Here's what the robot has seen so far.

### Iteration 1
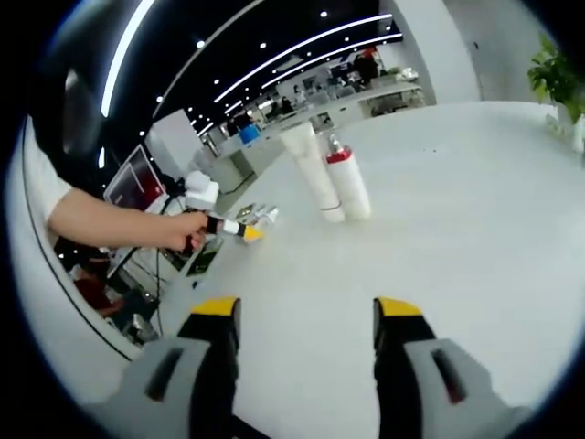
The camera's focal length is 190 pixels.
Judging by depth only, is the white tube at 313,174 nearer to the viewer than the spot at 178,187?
yep
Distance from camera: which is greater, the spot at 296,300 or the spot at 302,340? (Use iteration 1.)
the spot at 296,300
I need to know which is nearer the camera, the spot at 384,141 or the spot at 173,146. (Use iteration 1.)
the spot at 384,141

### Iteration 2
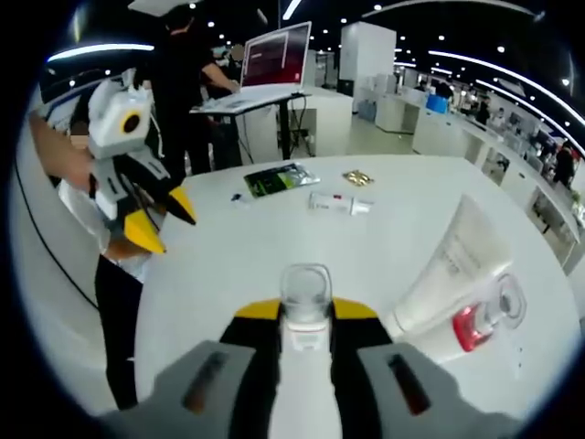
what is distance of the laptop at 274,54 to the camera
about 48.2 cm
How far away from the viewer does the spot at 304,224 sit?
about 34.5 cm
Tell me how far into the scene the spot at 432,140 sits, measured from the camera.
about 212.8 cm
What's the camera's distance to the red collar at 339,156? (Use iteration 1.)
about 26.8 cm
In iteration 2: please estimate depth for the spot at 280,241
about 31.3 cm

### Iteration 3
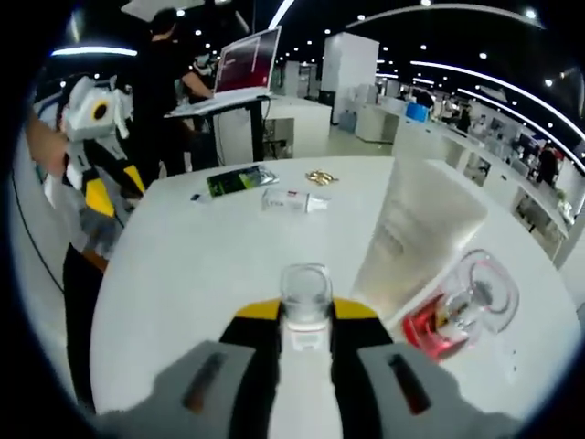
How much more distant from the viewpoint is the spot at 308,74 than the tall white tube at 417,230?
about 428.5 cm
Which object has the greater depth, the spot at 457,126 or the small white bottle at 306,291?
the spot at 457,126
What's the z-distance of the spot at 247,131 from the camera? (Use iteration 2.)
about 162.7 cm

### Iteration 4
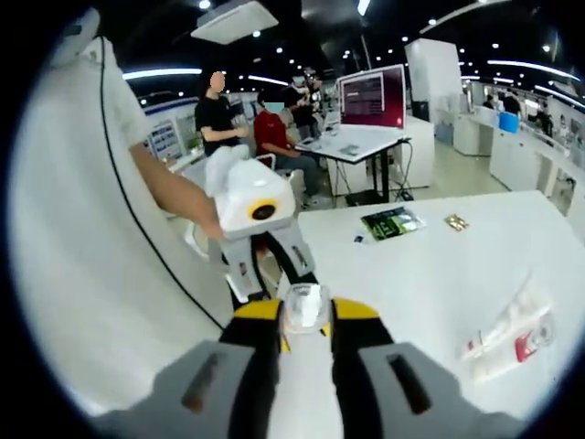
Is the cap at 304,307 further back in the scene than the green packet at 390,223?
nope
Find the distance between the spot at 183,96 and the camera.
about 339.7 cm
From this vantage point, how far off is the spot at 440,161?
about 248.1 cm
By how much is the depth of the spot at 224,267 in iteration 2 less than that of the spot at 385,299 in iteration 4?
4.1 cm
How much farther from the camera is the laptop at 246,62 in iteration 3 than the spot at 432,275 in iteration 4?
17.0 cm
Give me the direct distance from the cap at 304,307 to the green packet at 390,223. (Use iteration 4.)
about 45.0 cm
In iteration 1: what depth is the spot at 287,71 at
about 450.7 cm
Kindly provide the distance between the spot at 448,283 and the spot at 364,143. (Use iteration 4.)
about 44.7 cm
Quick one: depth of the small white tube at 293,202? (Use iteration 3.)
about 33.9 cm
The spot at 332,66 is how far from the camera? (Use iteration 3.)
about 363.1 cm
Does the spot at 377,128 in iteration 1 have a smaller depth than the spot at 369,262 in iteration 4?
nope
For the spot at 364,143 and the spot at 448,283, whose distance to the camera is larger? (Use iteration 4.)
the spot at 364,143
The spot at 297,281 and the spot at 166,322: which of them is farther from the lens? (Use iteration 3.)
the spot at 166,322
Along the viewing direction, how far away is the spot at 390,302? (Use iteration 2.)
about 22.9 cm
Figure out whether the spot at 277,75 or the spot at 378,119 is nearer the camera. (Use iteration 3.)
the spot at 378,119
